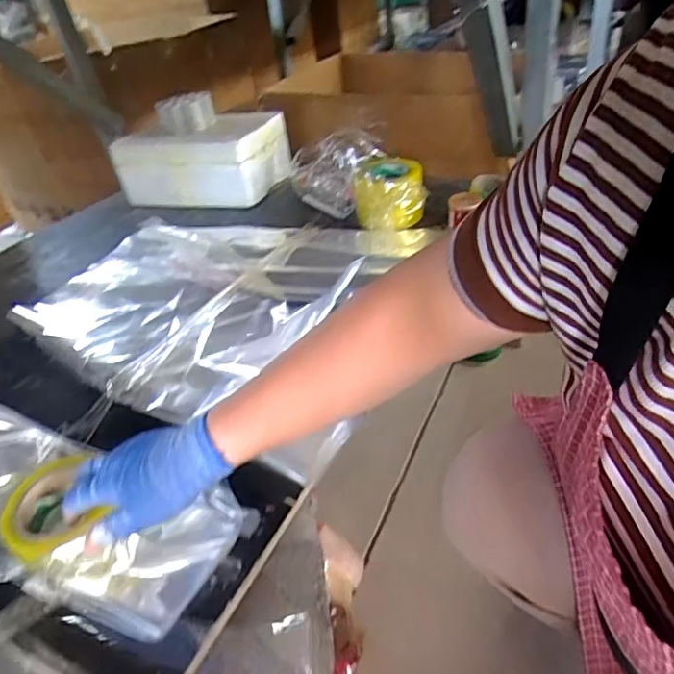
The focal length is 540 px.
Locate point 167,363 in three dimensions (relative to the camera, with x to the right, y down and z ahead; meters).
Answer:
(-0.223, 0.036, 0.714)

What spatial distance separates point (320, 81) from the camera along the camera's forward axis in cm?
132.4

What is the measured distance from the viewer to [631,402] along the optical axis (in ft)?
0.952

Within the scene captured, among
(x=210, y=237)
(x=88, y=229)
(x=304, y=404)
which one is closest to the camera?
(x=304, y=404)

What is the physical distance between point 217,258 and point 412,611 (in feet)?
2.079

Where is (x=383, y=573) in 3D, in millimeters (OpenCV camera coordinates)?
(67, 344, 780)

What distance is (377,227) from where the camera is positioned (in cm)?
95.2

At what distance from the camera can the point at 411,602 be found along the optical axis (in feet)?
2.416

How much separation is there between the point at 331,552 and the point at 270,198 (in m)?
0.752

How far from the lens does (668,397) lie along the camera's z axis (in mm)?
269

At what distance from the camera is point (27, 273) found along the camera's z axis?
1012 millimetres

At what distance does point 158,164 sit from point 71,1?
62.1 centimetres

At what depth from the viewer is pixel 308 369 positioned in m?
0.450

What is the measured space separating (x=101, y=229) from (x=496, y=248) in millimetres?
962

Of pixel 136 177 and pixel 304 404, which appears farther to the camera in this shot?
pixel 136 177

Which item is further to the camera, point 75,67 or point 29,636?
point 75,67

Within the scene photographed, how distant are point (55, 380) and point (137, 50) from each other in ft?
2.789

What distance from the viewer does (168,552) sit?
0.501 meters

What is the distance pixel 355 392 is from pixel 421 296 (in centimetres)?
9.6

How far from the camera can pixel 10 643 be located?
447 mm

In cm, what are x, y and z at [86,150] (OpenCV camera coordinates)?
(-67.1, -49.9, 145.5)

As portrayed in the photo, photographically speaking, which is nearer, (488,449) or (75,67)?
(488,449)

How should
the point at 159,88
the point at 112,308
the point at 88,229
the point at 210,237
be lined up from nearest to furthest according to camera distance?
the point at 112,308
the point at 210,237
the point at 88,229
the point at 159,88
